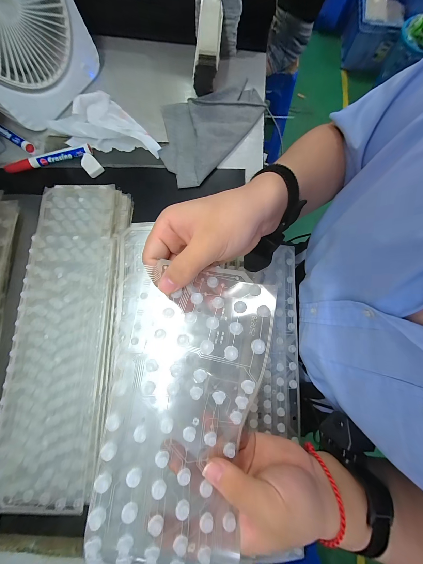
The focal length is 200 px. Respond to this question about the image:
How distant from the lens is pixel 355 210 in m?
0.23

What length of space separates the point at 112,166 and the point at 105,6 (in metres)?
0.30

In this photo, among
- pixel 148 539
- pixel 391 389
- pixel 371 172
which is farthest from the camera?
pixel 371 172

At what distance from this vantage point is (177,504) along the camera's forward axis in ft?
0.51

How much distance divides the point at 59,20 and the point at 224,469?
60.7 centimetres

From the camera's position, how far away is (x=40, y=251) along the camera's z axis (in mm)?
289

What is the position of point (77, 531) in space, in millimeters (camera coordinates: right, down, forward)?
(-173, 323, 264)

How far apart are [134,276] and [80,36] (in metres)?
0.41

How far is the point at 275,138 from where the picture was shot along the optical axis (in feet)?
4.14

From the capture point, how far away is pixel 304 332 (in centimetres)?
28.9

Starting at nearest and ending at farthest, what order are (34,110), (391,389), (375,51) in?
1. (391,389)
2. (34,110)
3. (375,51)

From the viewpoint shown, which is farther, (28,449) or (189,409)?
(28,449)

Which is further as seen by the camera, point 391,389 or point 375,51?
point 375,51

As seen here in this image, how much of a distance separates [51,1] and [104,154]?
196 millimetres

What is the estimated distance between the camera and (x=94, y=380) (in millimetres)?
257

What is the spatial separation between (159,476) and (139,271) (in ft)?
0.73

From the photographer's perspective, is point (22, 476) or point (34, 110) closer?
point (22, 476)

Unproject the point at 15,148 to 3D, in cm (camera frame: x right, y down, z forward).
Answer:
(-34.5, -23.5, 36.0)

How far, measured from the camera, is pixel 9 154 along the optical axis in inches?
14.24

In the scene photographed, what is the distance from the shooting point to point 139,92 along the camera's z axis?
0.39 metres

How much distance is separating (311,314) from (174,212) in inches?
8.97

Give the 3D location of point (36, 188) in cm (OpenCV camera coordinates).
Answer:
(-35.5, -19.0, 41.4)

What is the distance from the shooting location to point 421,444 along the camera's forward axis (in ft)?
0.51
